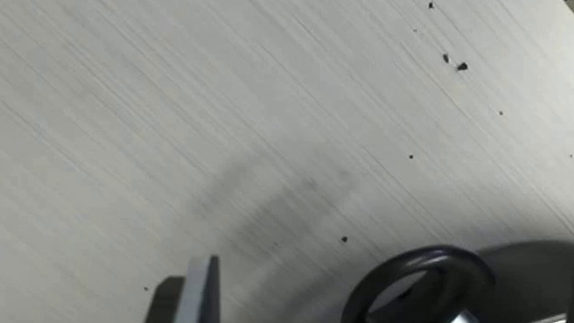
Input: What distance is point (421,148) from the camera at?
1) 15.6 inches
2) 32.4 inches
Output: 1) 15.6 inches
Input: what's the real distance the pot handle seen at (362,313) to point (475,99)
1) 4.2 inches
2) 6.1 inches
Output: 2) 6.1 inches
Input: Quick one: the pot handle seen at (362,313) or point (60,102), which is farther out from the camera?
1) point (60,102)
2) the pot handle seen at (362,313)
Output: 1) point (60,102)
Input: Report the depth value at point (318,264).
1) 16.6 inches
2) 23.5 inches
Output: 1) 16.6 inches
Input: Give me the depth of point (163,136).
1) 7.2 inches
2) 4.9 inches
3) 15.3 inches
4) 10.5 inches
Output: 3) 15.3 inches
